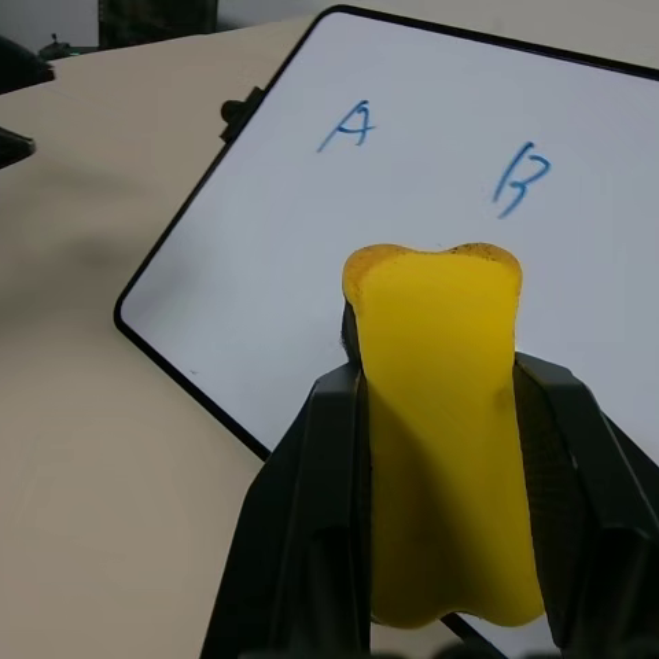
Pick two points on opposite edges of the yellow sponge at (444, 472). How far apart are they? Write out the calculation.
True span ≈ 6.2 cm
Edges: (430, 252), (454, 611)
Span in pixels = √((454 - 430)² + (611 - 252)²) = 360 px
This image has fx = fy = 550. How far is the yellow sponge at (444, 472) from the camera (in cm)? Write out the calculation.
Distance = focal length × true span / span in pixels = 550 × 6.2 / 360 = 9.5 cm
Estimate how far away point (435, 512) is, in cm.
9.1
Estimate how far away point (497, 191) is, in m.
0.191
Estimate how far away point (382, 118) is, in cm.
22.3
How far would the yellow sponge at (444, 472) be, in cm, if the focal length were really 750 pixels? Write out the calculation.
Distance = focal length × true span / span in pixels = 750 × 6.2 / 360 = 12.9 cm
